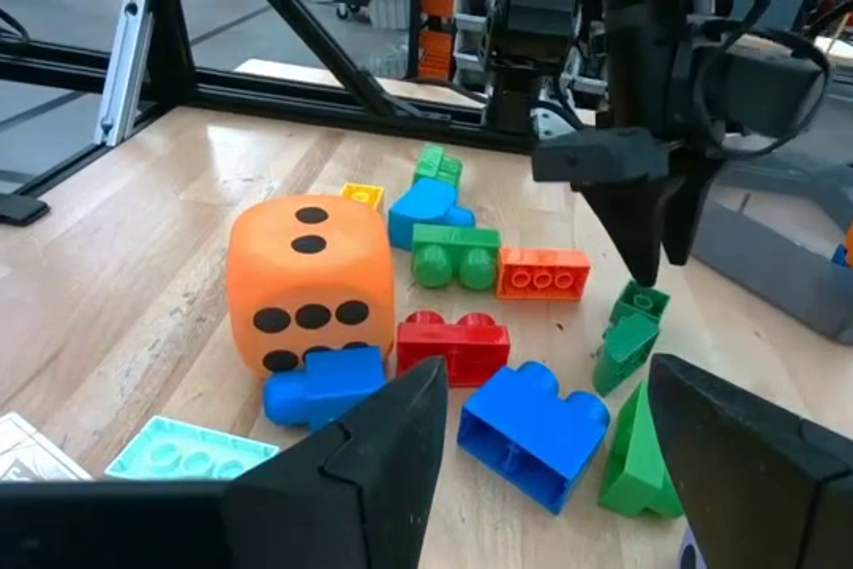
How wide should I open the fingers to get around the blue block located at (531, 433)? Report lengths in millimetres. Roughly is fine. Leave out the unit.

64

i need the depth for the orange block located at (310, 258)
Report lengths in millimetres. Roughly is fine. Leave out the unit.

248

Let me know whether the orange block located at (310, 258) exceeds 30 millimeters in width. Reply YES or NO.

YES

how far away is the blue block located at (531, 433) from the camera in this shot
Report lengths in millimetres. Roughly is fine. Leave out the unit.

247

